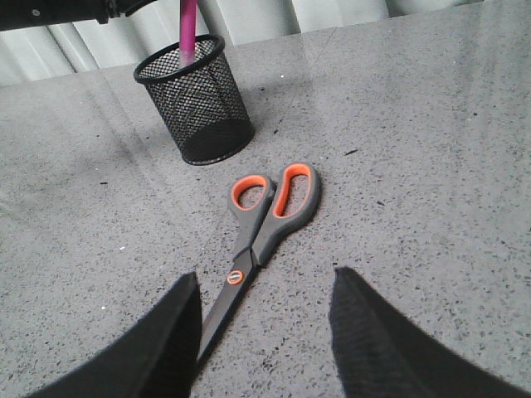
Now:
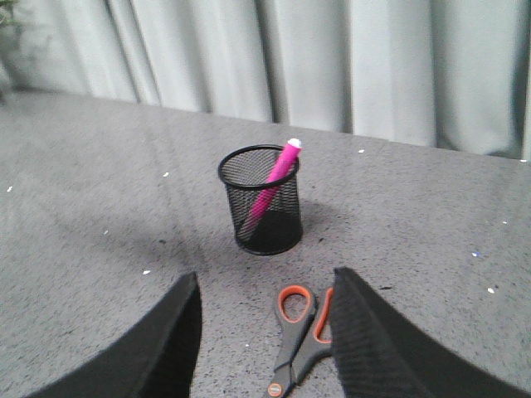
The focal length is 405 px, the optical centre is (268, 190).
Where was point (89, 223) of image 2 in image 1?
[26, 188]
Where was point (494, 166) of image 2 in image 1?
[453, 14]
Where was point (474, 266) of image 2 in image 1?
[447, 104]
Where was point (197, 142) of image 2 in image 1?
[136, 88]
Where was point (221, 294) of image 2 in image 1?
[171, 211]
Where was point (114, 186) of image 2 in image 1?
[51, 149]
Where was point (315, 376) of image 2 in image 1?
[282, 253]
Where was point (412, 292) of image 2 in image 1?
[381, 147]
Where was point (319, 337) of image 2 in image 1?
[281, 215]
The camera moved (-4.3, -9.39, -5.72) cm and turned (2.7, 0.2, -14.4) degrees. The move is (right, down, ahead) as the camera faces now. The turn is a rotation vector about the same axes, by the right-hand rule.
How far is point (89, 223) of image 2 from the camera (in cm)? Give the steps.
Match in image 1: (26, 188)
Lens distortion: small
Without the rotation = (26, 188) rotated by (-2.7, -0.2, 14.4) degrees = (30, 147)
Disparity in y = 147 - 223 = -76 px
Pixels from centre = 147 - 190 = -43 px
Depth = (focal length * move down - pixels from centre * move ahead) / disparity = (405 * (-9.39) - (-43) * (-5.72)) / (-76) = (-3802.95 - 245.96) / (-76) = -4048.91 / (-76) = 53.3 cm
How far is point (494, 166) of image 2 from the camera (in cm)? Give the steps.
Match in image 1: (453, 14)
Lens distortion: small
Without the rotation = (453, 14) rotated by (-2.7, -0.2, 14.4) degrees = (483, 86)
Disparity in y = 86 - 166 = -80 px
Pixels from centre = 86 - 190 = -104 px
Depth = (focal length * move down - pixels from centre * move ahead) / disparity = (405 * (-9.39) - (-104) * (-5.72)) / (-80) = (-3802.95 - 594.88) / (-80) = -4397.83 / (-80) = 55.0 cm
